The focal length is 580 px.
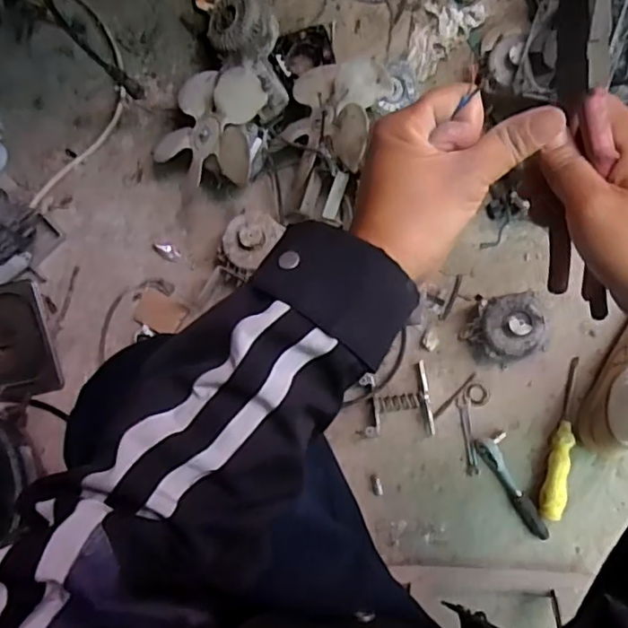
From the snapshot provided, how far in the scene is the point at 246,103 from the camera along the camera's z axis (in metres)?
0.707

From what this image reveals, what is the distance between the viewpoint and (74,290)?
2.683 ft

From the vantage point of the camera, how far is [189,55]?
83.3cm

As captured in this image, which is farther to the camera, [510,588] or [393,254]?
[510,588]

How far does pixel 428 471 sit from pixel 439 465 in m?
0.016

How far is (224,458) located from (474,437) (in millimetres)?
557

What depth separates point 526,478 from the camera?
0.749 m

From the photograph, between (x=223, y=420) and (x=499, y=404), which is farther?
(x=499, y=404)

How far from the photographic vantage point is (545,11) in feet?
2.278

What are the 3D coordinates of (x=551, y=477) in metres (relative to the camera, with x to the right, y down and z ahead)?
(0.300, 0.207, 0.736)

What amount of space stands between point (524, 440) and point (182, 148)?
1.929 ft

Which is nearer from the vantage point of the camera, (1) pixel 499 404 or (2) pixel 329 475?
(2) pixel 329 475

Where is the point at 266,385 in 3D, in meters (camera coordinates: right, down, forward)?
(-0.023, 0.034, 0.277)

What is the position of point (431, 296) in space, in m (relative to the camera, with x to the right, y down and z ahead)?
(0.158, -0.024, 0.785)

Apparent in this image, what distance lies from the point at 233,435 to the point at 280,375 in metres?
0.036

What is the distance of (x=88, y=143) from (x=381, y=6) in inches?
18.03

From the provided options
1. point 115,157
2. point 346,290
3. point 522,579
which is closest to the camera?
point 346,290

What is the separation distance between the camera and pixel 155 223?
2.681 ft

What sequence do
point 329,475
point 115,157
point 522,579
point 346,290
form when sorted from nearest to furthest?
point 346,290 < point 329,475 < point 522,579 < point 115,157

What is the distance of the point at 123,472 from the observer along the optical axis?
0.262 metres

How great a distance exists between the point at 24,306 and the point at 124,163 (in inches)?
9.50

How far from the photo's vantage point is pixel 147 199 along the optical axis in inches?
32.56

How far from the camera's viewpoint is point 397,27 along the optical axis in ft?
2.664
